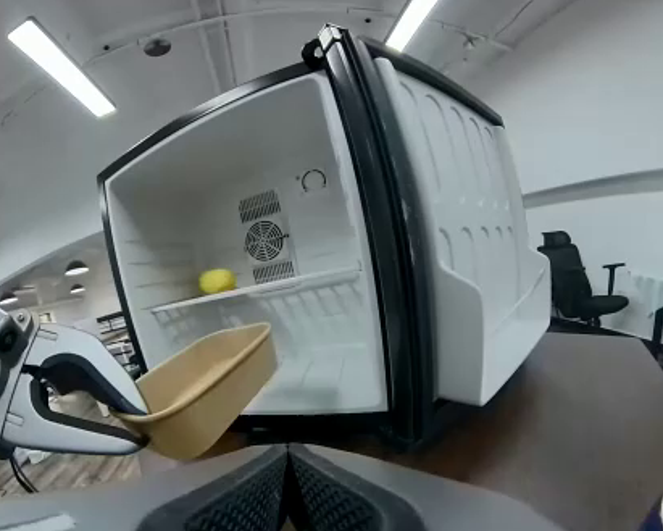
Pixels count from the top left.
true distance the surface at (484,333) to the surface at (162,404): 332 millimetres.
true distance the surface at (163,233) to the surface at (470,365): 543 millimetres.
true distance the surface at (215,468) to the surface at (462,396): 251 millimetres.
